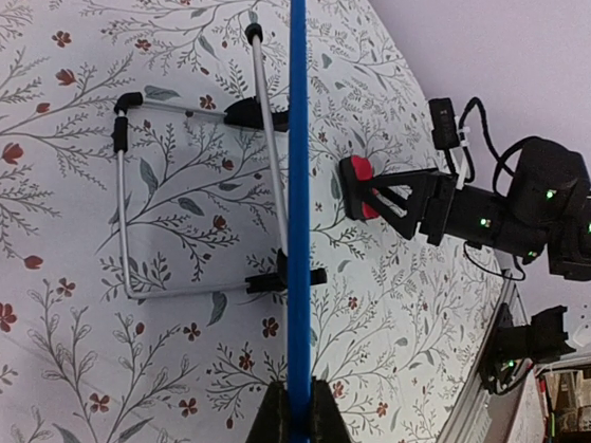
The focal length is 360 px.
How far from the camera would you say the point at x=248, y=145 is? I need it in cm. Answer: 32.3 cm.
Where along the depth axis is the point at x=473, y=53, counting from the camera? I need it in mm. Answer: 594 mm.
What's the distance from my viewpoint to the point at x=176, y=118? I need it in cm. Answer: 27.9 cm.
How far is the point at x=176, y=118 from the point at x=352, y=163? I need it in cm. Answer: 19.0 cm.
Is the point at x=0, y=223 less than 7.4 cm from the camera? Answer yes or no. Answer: No.
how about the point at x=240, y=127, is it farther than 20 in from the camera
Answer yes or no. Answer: No.
